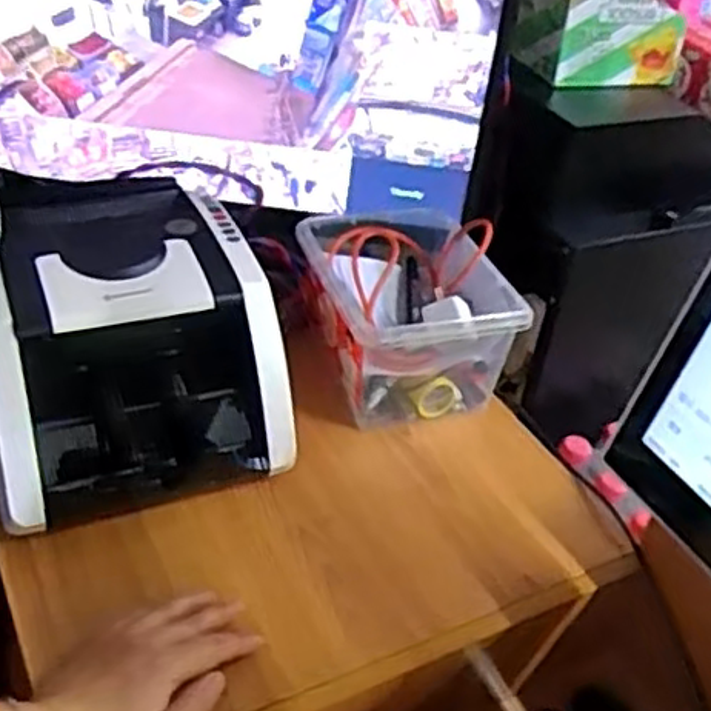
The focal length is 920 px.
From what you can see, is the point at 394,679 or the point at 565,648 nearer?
the point at 394,679

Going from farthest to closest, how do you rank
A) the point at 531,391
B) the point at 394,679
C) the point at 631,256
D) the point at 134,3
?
the point at 531,391
the point at 631,256
the point at 134,3
the point at 394,679

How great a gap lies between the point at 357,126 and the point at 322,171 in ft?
0.20

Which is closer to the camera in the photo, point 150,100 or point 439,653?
point 439,653

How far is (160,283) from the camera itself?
0.72 meters

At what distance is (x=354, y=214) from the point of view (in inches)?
35.97

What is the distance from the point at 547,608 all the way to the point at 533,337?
40.5 cm

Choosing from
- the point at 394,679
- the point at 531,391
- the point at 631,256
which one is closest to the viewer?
the point at 394,679

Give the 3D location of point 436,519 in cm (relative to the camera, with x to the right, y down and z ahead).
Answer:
(6.5, 13.1, 75.0)

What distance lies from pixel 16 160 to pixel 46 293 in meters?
0.29

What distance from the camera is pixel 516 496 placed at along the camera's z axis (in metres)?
0.78

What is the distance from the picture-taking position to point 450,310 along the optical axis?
0.78 m

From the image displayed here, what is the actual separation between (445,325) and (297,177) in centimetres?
27.2

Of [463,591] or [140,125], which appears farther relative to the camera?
[140,125]

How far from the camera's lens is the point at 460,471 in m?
0.80

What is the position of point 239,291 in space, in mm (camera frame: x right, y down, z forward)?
(-91, -51, 727)

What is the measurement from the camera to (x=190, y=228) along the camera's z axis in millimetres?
779

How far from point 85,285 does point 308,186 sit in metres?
0.30

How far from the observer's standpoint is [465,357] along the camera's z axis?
32.63 inches

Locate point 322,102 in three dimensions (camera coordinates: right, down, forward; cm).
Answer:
(-3.2, -24.7, 88.7)

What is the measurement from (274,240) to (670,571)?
1.657ft

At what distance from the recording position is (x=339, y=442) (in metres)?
0.81

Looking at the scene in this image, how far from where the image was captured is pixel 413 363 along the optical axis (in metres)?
0.82
